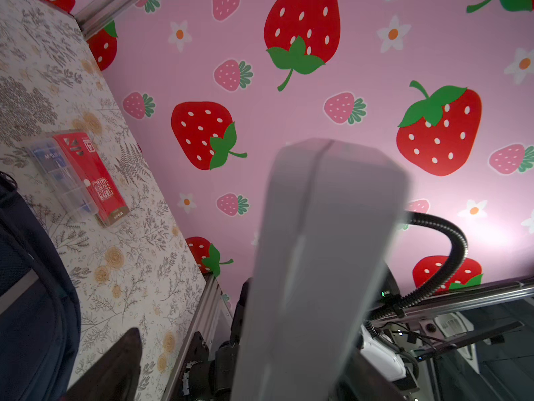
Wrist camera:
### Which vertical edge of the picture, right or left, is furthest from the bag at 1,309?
right

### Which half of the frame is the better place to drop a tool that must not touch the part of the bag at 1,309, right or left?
right

